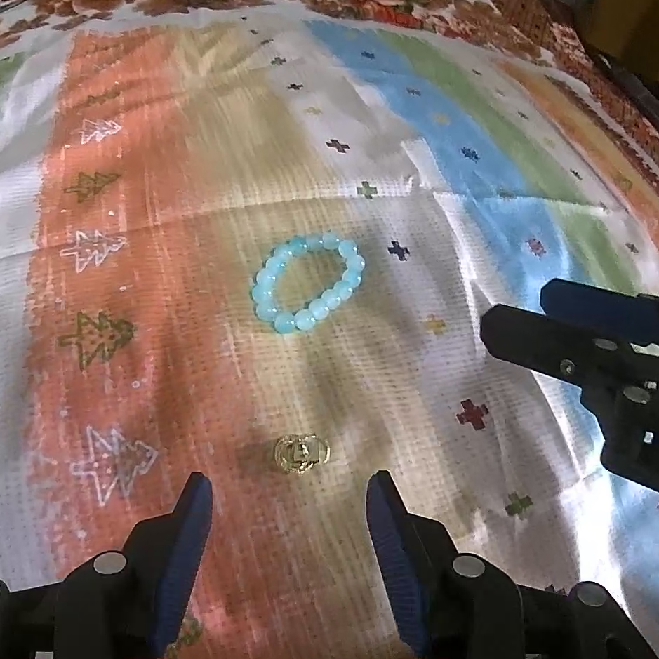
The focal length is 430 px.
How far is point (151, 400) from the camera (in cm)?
20.6
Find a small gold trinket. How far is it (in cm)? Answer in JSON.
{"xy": [294, 453], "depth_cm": 20.5}
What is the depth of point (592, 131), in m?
0.502
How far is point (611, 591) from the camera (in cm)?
18.2
